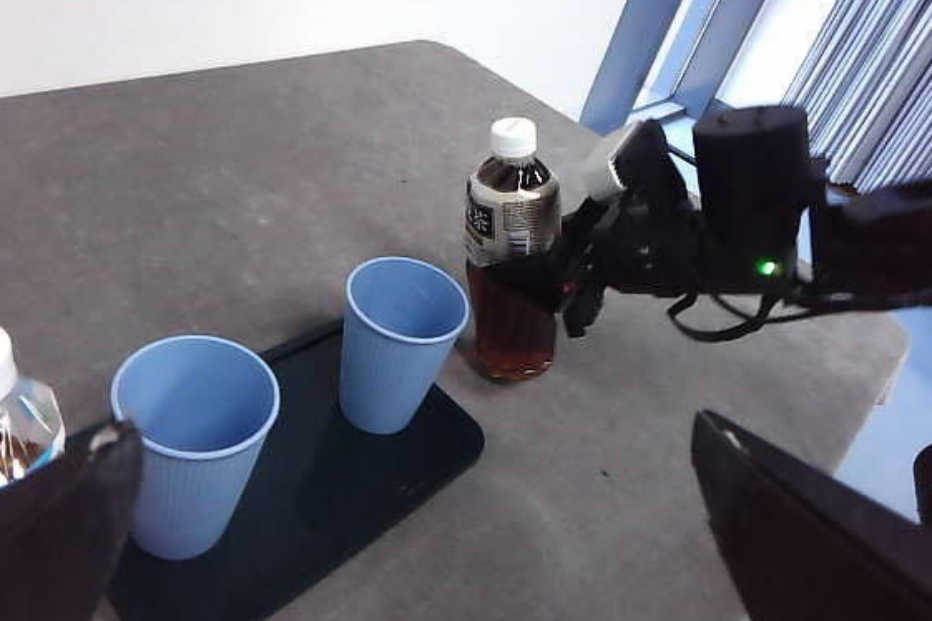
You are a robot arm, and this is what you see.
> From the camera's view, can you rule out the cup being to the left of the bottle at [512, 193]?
no
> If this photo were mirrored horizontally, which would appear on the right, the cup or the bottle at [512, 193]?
the cup
